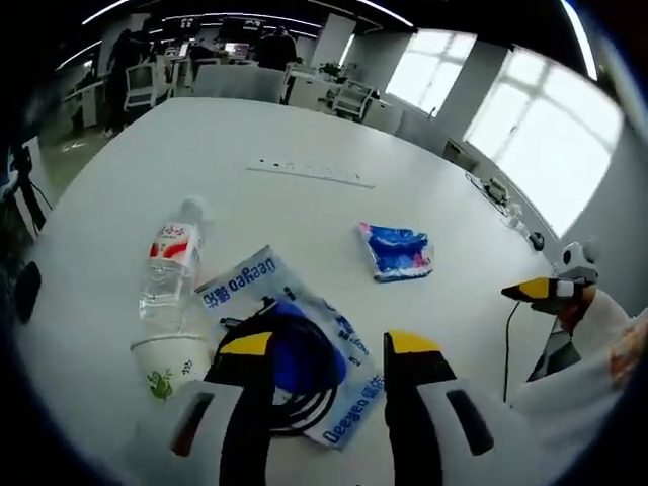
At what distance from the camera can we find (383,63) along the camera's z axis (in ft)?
11.147

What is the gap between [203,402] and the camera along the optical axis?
49mm

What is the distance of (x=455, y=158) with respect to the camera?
182.5cm

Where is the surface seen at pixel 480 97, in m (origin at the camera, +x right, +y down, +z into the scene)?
(1.917, -1.835, 1.749)

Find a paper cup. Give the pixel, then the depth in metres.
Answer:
(170, 362), 0.099 metres

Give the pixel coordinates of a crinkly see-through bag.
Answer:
(354, 403)

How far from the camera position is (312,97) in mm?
2565

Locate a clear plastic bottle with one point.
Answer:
(173, 272)

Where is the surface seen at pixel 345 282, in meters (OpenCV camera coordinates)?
(0.020, 0.055, 0.279)

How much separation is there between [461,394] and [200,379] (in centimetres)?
16.0

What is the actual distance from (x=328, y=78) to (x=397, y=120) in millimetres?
1332

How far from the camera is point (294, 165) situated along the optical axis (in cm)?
43.8

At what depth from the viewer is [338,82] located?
8.653 feet

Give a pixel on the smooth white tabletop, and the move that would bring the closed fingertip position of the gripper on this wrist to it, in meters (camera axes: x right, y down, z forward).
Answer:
[203, 153], offset (-0.267, -0.237, 0.244)

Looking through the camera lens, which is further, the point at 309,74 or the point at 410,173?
the point at 309,74

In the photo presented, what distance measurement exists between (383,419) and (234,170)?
45.0 centimetres

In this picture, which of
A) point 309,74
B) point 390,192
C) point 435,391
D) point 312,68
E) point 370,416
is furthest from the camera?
point 312,68

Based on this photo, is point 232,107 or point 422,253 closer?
point 422,253

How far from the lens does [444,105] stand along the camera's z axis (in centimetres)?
232.0

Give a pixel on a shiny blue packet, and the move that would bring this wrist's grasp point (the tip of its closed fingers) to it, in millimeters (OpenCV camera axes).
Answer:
(397, 250), offset (110, -36, 209)

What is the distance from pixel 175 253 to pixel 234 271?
6.7 cm

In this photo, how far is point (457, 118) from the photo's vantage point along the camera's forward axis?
2.177 metres
